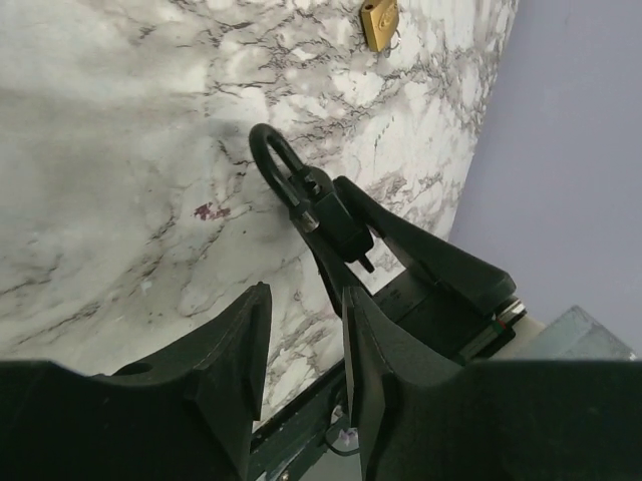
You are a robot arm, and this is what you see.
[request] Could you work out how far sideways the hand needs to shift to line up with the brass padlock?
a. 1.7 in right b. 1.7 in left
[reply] a
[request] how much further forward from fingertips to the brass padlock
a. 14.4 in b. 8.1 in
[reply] b
